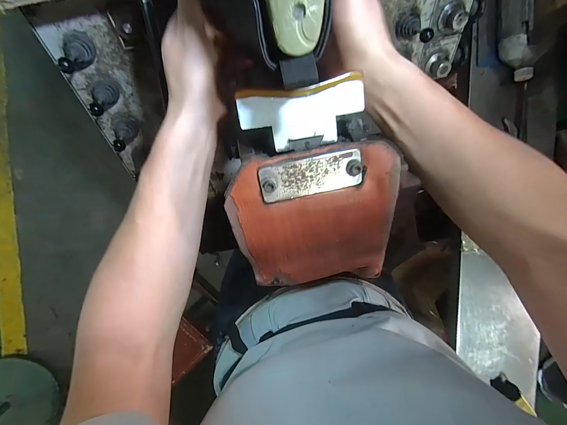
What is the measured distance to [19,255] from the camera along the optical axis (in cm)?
138.6

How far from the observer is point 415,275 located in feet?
4.587

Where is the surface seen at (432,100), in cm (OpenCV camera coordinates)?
(13.0, -9.8, 23.4)

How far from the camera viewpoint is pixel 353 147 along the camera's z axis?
21.6 centimetres

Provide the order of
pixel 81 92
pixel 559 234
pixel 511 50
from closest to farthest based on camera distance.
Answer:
pixel 559 234, pixel 81 92, pixel 511 50

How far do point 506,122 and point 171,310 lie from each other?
0.796 m

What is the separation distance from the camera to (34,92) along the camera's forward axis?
53.92 inches

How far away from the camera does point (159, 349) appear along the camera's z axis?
9.65 inches

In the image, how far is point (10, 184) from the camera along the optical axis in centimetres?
133.2

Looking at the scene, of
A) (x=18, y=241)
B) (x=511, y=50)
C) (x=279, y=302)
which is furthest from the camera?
(x=18, y=241)

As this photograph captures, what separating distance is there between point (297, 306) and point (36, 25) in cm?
56.0

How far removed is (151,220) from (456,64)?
692 millimetres

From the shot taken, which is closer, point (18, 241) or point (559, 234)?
point (559, 234)

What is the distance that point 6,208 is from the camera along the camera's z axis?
132.0cm

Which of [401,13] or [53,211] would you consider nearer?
[401,13]

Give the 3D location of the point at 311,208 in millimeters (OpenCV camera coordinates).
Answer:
(24, -4, 230)

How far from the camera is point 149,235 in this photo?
0.785ft

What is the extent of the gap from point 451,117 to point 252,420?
300mm

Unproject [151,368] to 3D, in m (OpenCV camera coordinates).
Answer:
(-0.114, 0.135, 0.231)

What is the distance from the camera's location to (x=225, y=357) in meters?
0.373

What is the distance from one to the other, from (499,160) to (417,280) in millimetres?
1333

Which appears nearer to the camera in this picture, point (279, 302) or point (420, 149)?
point (420, 149)

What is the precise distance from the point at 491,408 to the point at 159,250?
0.290 meters
